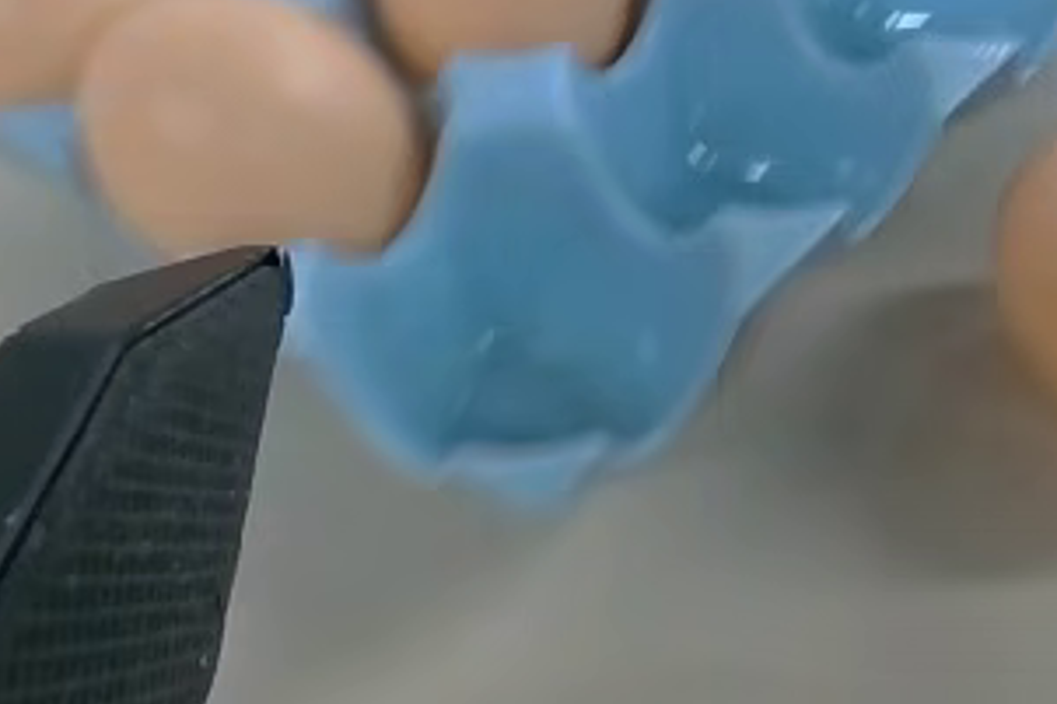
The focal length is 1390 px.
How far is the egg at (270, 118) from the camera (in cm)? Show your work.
Actual span ≈ 4.0 cm
Opposite edges: (78, 123), (414, 116)
Span in pixels = √((414 - 78)² + (123 - 116)²) = 336 px
Distance from the camera = focal length · actual span / span in pixels = 1390 · 4.0 / 336 = 16.5 cm
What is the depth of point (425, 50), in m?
0.192
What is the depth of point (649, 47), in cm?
19.5
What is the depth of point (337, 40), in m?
0.175
